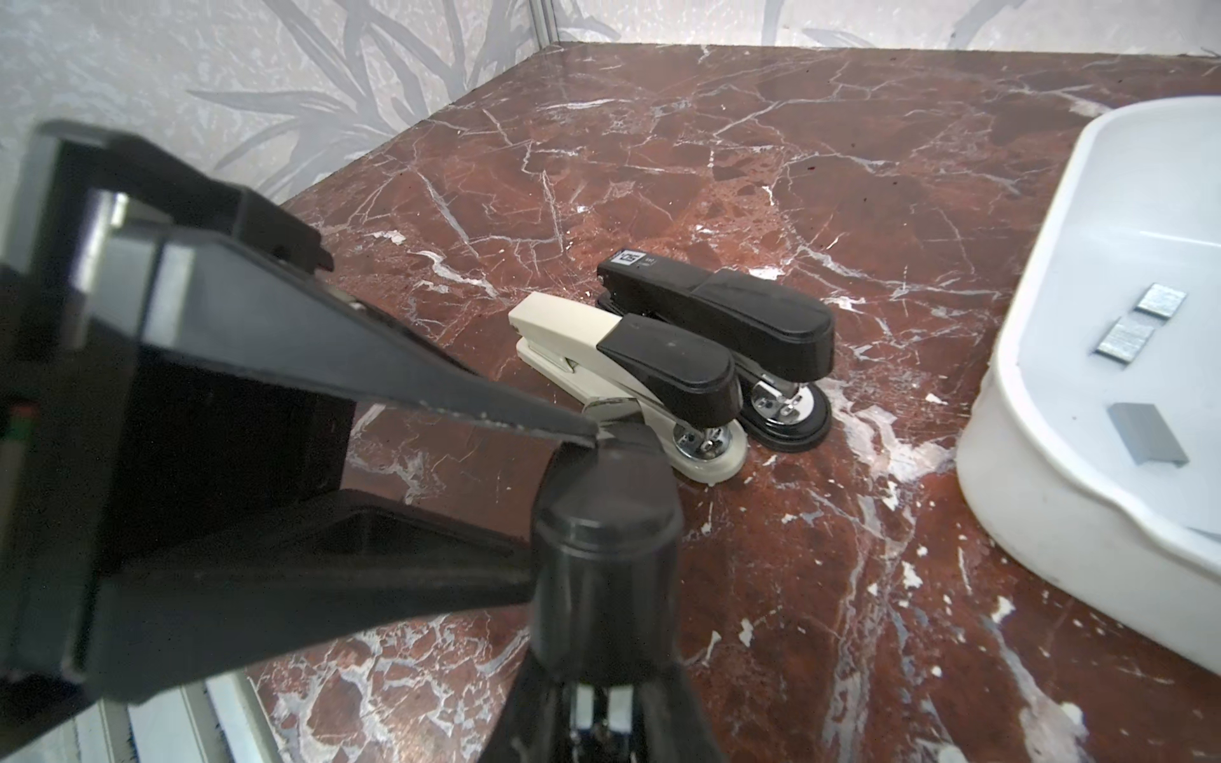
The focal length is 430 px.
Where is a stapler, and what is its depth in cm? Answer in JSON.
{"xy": [608, 356], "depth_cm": 19.7}
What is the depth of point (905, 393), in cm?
21.4
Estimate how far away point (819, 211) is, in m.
0.315
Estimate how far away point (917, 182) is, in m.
0.312
